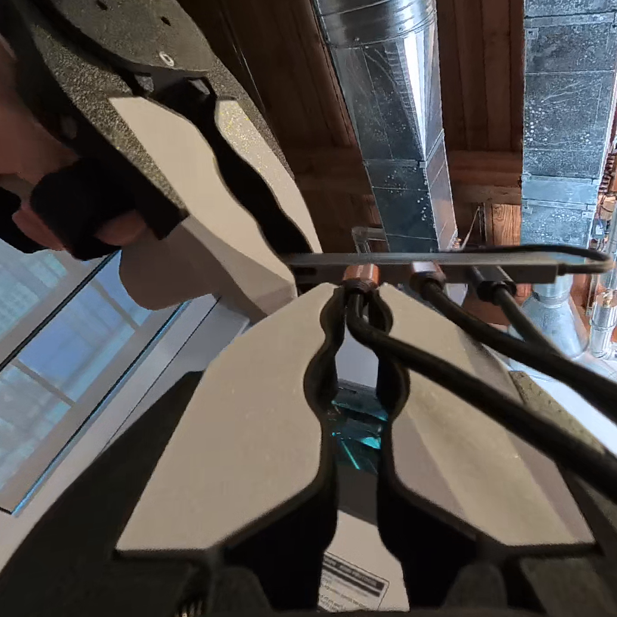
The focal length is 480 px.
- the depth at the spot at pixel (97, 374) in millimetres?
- roughly 3570 millimetres
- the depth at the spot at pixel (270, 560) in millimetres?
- roughly 69 millimetres
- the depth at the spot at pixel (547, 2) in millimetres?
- roughly 1482 millimetres
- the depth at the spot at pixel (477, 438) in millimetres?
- roughly 77 millimetres
